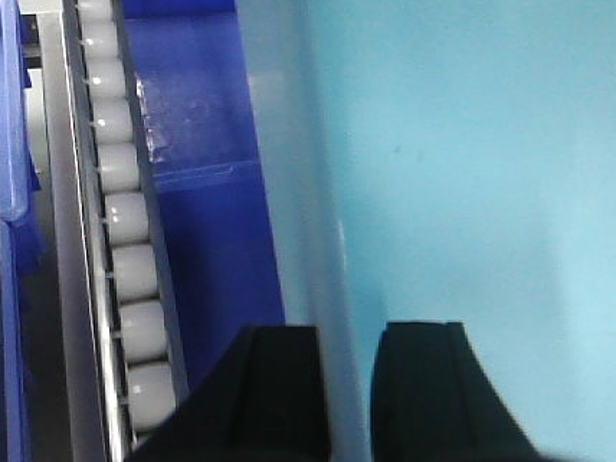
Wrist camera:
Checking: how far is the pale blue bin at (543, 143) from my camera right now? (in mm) 201 mm.
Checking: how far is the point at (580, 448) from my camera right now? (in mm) 189 mm.
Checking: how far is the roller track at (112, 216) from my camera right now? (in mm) 424 mm.
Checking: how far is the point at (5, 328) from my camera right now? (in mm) 367 mm.
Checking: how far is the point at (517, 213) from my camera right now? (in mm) 198 mm.
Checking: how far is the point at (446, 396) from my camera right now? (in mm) 89 mm.
